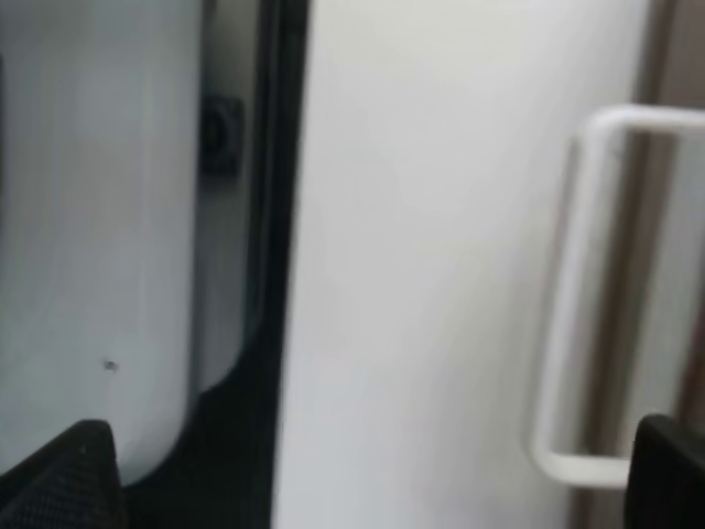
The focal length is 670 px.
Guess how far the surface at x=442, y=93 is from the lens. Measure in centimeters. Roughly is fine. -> ~23 centimeters
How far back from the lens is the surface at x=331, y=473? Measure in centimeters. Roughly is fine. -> ~26 centimeters
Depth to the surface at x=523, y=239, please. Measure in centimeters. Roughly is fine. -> ~24 centimeters
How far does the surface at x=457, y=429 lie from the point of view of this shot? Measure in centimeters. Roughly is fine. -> ~25 centimeters
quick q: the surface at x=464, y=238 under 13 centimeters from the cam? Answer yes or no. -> no
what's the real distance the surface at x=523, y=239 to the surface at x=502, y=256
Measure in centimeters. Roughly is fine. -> ~1 centimeter
